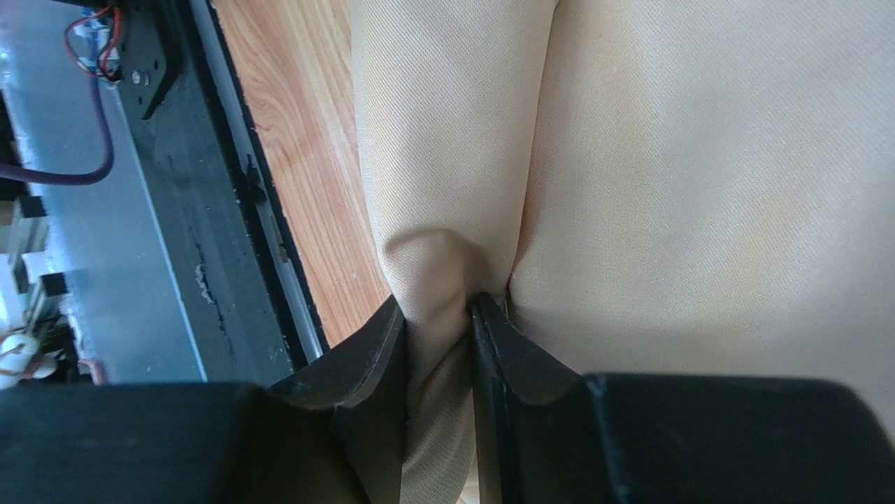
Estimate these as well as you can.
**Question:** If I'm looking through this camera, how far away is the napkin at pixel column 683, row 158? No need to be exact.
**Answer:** approximately 4 in

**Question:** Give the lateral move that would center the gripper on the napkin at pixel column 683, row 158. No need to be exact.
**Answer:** 2 in to the right

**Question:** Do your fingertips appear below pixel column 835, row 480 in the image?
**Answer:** no

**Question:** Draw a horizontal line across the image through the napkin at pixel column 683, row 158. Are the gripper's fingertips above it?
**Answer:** no

